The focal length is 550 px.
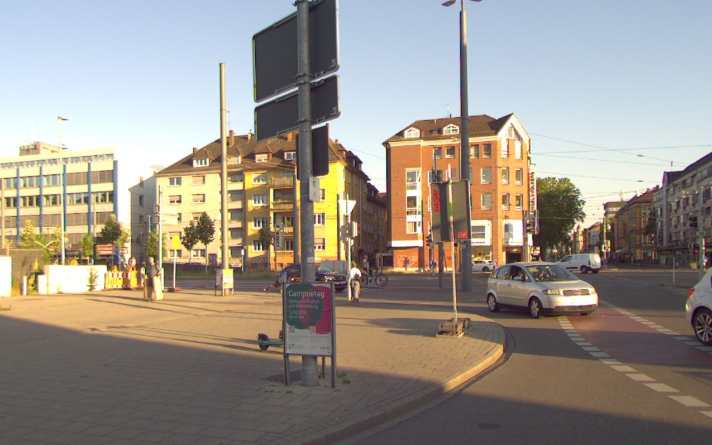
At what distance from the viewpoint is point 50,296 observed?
22189mm

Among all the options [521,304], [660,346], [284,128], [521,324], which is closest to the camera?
[284,128]

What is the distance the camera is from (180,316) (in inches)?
645

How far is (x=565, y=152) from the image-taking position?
92.8 ft

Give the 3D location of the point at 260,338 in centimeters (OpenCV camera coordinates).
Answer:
(-172, 200, 977)

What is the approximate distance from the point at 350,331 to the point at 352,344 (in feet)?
6.24

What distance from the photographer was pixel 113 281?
34.4m

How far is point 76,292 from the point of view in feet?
81.4

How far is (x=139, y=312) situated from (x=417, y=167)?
60190 mm

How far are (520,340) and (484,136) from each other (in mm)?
65523

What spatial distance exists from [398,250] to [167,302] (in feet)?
185

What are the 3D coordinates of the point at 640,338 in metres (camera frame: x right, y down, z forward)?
(5.35, 2.12, 11.04)

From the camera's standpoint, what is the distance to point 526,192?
7540cm

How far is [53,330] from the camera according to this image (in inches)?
488

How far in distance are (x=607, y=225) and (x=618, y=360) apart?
73.2 m

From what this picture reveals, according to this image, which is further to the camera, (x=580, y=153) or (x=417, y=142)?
(x=417, y=142)

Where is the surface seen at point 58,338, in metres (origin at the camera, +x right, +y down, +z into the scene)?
(-6.32, 2.36, 11.11)

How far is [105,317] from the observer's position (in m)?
15.4

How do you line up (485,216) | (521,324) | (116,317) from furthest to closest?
(485,216) → (116,317) → (521,324)

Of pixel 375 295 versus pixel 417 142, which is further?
pixel 417 142

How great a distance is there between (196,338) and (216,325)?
2.41m

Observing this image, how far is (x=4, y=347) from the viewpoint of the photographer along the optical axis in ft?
32.7

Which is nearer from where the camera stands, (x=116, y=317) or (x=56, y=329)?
(x=56, y=329)
